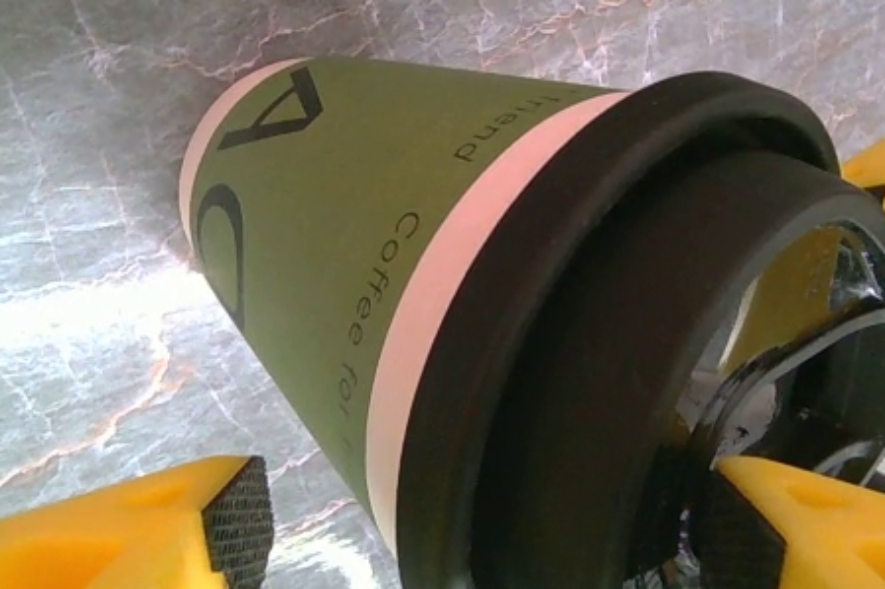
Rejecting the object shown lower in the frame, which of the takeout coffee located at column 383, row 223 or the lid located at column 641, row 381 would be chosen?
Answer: the takeout coffee
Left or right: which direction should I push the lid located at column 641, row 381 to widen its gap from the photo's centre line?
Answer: right
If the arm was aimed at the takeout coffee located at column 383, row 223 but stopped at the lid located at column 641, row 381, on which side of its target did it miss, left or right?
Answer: right
